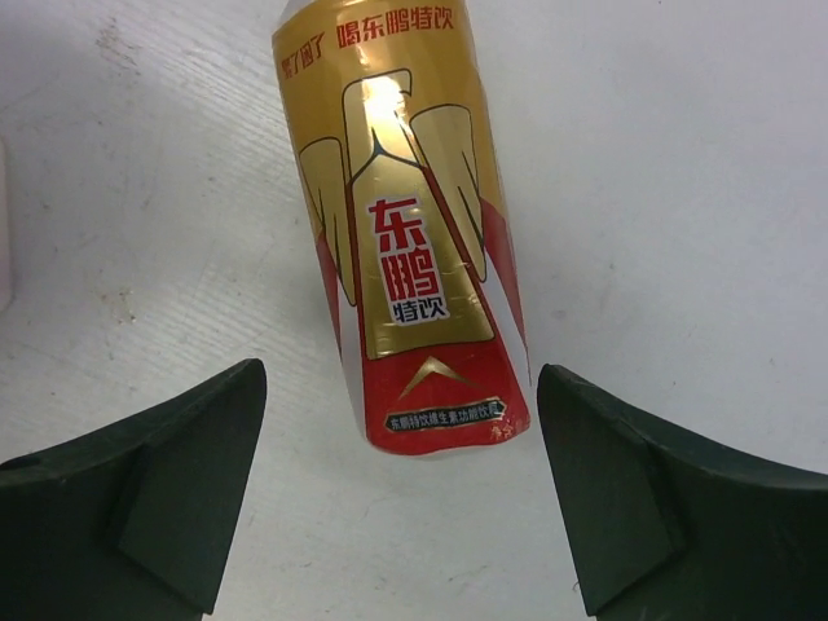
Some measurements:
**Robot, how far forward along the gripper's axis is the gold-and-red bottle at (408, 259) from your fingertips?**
2.0 cm

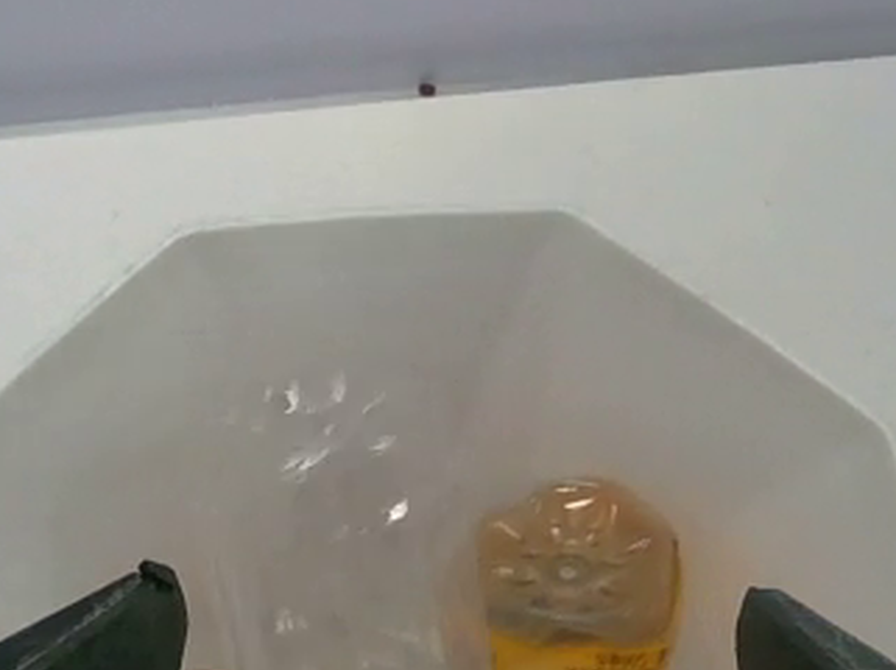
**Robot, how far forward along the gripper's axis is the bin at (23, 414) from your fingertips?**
7.0 cm

